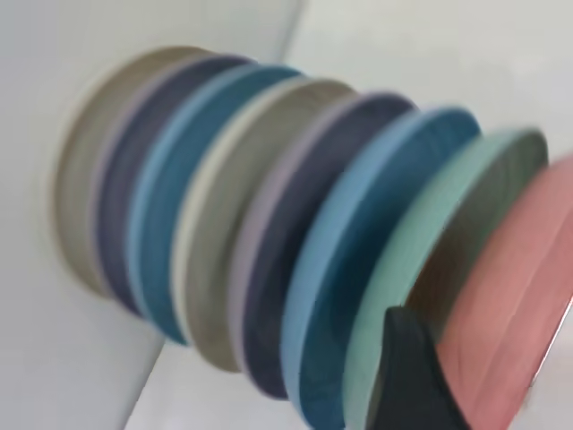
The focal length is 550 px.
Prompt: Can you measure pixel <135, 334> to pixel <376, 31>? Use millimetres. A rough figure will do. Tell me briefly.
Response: Just about 328 mm.

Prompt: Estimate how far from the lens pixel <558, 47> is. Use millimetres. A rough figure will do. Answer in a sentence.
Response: Pixel <558, 47> sits about 397 mm away.

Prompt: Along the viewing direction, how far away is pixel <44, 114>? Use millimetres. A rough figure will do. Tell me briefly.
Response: Close to 338 mm.

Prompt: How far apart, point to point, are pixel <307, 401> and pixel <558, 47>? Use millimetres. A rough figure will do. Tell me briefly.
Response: Estimated: 315 mm.

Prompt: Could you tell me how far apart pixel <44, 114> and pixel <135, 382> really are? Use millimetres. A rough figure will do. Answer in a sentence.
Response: I'd say 264 mm.

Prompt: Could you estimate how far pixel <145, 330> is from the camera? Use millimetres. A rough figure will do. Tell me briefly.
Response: Depth: 480 mm.

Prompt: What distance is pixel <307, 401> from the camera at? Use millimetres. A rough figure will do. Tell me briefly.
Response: Estimated at 241 mm.

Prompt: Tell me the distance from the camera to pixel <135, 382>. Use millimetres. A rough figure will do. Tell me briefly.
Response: Maybe 497 mm.

